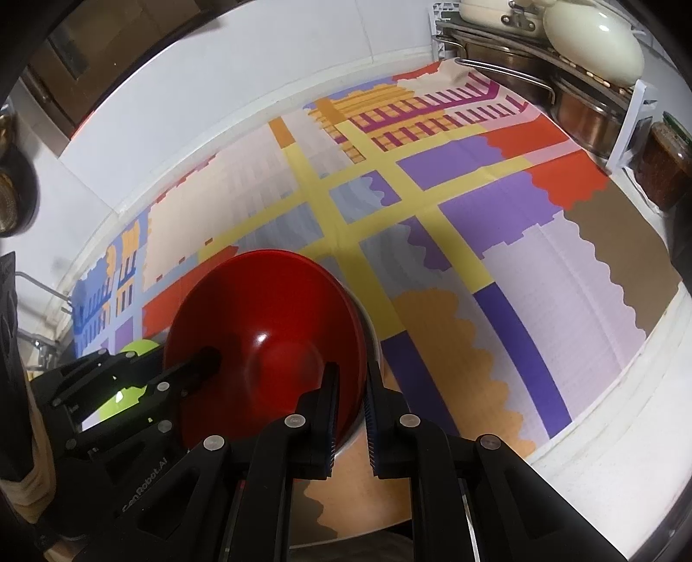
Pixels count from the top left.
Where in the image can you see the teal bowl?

not found

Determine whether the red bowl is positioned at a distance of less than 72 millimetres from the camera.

no

